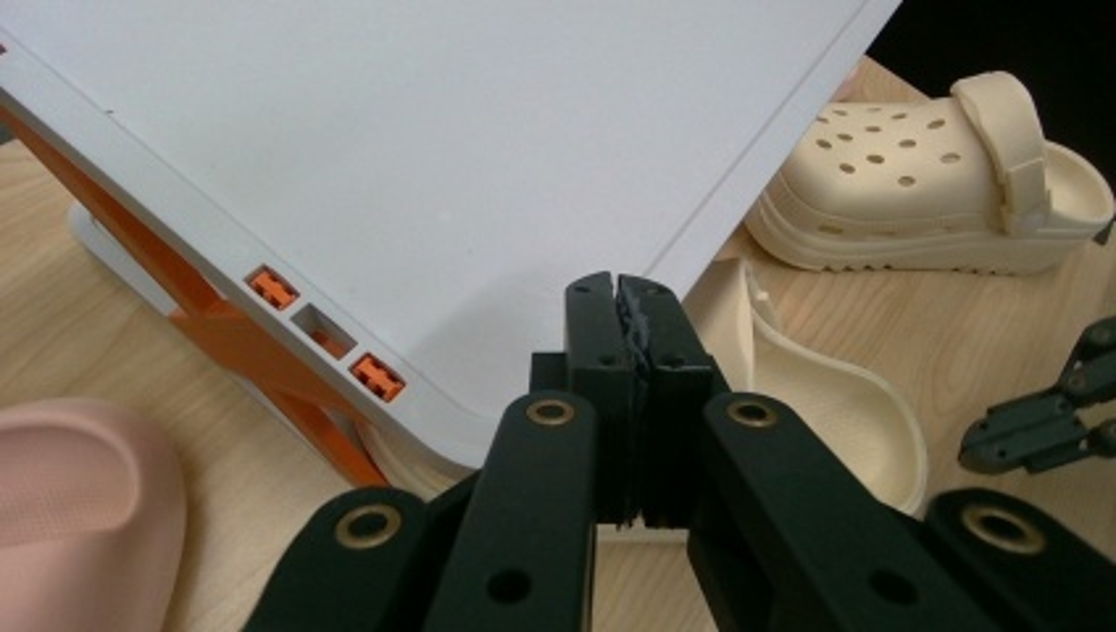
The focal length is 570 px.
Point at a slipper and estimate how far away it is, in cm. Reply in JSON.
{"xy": [927, 185], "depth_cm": 32.0}
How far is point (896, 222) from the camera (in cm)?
33.3
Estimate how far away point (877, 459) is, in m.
0.283
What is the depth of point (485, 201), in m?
0.155
